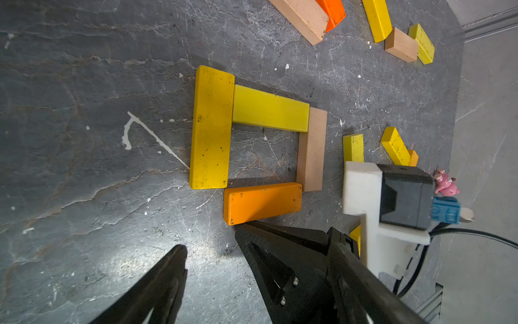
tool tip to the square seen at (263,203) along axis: 7.2 centimeters
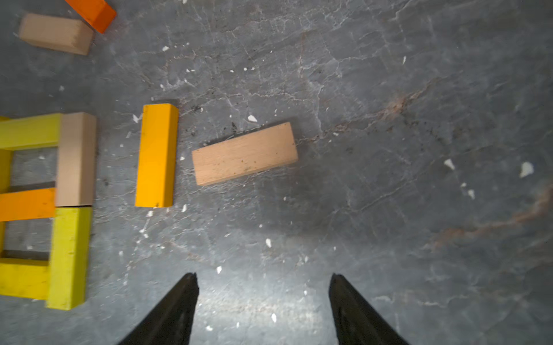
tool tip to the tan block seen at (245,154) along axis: 9.3 centimeters
